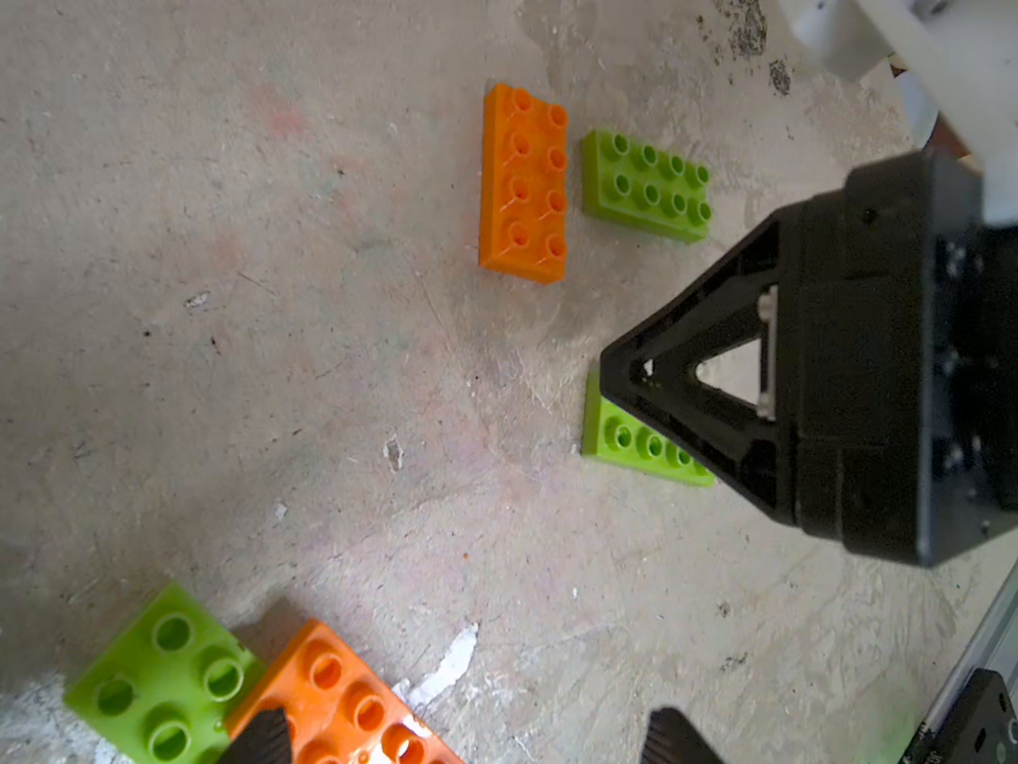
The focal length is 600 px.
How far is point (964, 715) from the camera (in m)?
0.332
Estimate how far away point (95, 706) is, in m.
0.134
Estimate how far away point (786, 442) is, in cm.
12.3
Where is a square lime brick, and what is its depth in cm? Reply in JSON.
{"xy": [173, 672], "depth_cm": 14.5}
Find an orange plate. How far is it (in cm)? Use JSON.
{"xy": [521, 123], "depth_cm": 22.2}
